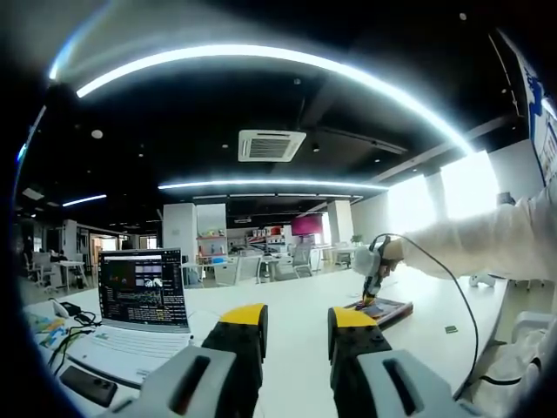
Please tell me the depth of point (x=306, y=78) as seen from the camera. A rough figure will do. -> About 5 feet
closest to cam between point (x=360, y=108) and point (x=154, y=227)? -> Point (x=360, y=108)
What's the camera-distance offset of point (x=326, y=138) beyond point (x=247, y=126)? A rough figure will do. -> About 2 feet
